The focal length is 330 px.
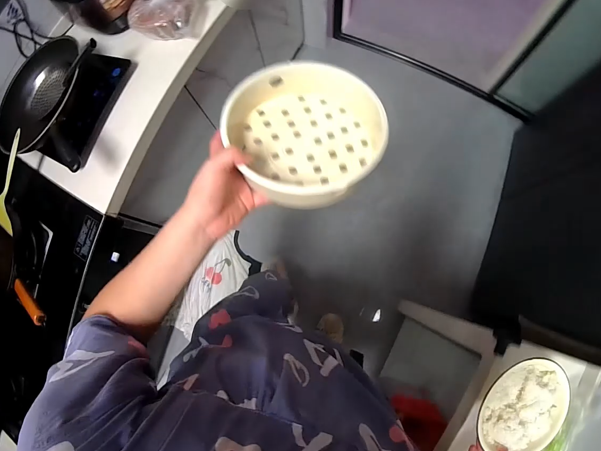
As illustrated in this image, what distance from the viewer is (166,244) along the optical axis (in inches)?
13.43

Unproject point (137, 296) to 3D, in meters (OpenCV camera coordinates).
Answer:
(-0.174, 0.076, 0.312)

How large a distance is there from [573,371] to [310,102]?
727 mm

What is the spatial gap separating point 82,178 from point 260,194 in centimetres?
51.1

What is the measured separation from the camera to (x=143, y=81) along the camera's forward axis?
26.20 inches

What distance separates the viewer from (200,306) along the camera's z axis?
1375 millimetres

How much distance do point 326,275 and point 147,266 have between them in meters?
1.146

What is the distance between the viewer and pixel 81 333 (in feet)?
0.886

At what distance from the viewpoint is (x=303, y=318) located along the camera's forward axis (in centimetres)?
150.3

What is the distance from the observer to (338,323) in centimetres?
132.5

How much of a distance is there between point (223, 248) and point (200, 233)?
107.4cm

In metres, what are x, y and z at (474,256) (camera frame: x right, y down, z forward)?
(0.773, 0.143, 1.311)

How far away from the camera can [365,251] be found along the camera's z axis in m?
1.393

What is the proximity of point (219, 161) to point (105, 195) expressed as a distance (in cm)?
45.2

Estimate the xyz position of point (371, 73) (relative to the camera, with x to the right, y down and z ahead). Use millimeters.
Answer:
(329, -723, 1414)

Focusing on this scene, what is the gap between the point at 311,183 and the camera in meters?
0.423

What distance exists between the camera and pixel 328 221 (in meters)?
1.417
